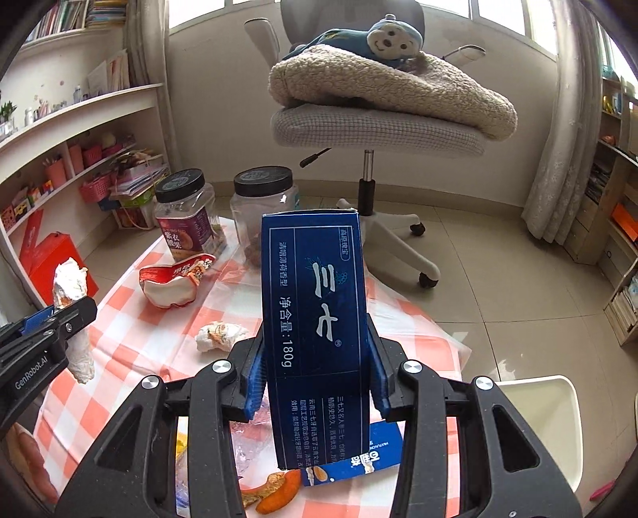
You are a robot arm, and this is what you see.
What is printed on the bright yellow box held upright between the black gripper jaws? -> The box held between the jaws is dark blue, not yellow, and it has white Chinese characters and the number 180 on it.
Please give distance of the point seen at 315,319 from the lighter blue carton seen at 383,450. -> 19.5 cm.
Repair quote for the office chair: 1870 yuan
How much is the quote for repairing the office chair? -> 1870 yuan
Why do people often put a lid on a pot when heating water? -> A lid traps heat and steam, so the water boils sooner.
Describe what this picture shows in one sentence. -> A black gripper holds a dark blue box above a cluttered checked tablecloth with jars and wrappers, with an office chair, shelves and curtains in the room behind.
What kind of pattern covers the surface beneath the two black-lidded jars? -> The jars stand on a surface covered in a pink-red and white checked pattern.
